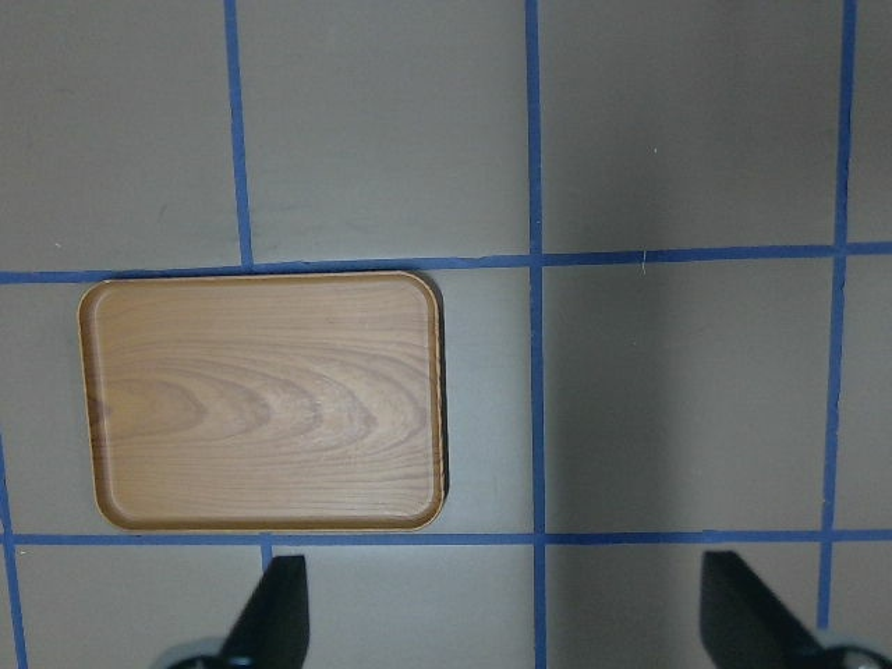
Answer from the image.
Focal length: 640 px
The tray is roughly 0.310 m across.
